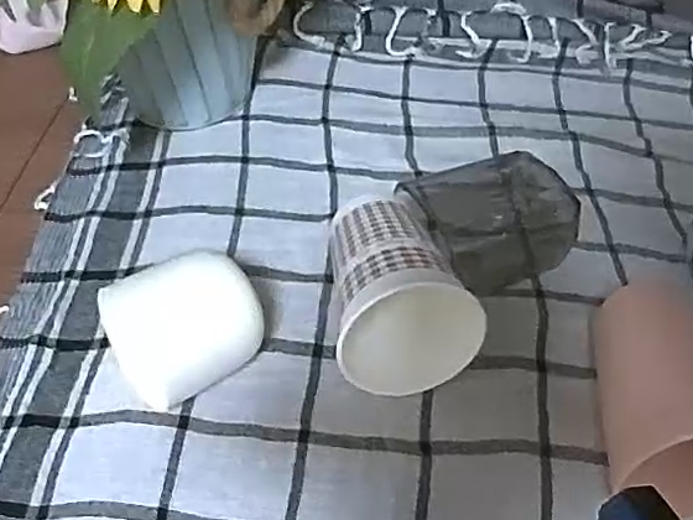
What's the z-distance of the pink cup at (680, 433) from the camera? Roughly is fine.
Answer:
Roughly 0.28 m
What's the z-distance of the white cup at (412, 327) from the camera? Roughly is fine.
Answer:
Roughly 0.37 m
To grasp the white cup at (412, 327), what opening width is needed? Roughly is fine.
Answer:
Roughly 0.06 m
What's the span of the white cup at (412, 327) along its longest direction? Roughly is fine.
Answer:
Roughly 0.11 m
